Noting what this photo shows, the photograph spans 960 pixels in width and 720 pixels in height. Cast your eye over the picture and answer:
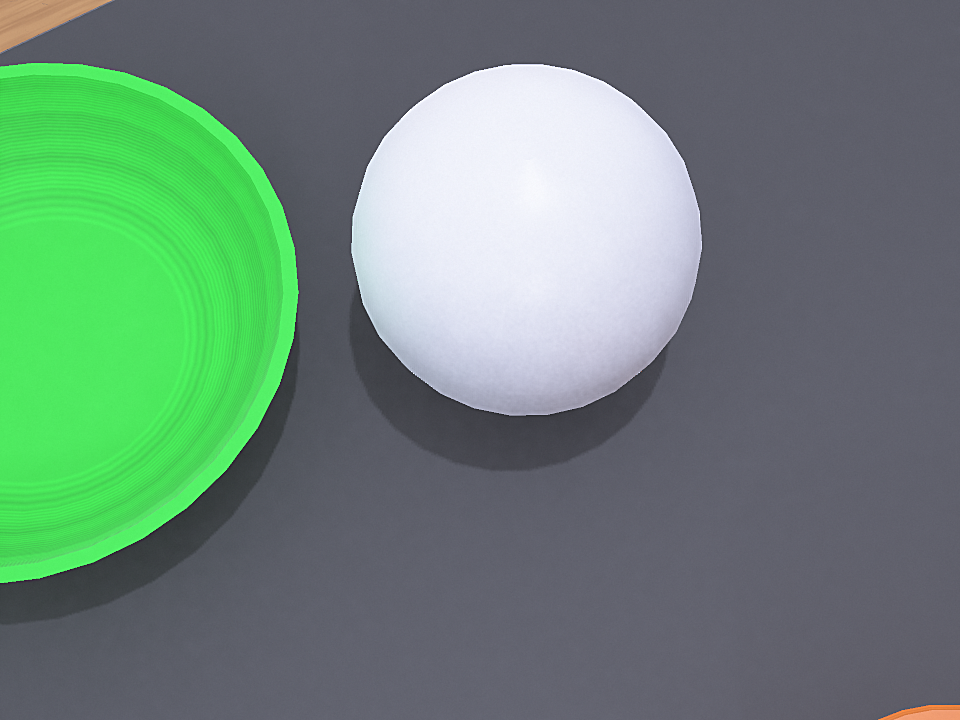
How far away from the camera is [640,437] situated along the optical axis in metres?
0.314

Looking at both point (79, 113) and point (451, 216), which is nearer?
point (451, 216)

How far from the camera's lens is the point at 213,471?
0.941 feet

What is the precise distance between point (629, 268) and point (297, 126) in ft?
0.363

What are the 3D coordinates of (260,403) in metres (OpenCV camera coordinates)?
(-0.042, 0.008, 0.292)

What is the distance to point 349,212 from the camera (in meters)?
0.336

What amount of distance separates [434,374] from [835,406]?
0.090m

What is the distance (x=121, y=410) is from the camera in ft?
1.032

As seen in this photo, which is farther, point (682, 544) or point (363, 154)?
point (363, 154)

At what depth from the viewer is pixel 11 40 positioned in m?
1.427

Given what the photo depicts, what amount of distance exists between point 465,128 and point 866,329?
4.21 inches

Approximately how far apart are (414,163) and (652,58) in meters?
0.101

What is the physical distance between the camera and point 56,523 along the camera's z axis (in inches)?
11.80

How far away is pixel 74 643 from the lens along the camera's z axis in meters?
0.300

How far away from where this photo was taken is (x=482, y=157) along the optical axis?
0.264 meters

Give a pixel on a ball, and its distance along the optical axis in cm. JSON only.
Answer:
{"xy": [526, 239], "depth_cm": 26.1}

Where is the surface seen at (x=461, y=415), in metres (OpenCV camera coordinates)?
(-0.004, 0.012, 0.317)

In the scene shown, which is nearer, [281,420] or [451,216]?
[451,216]
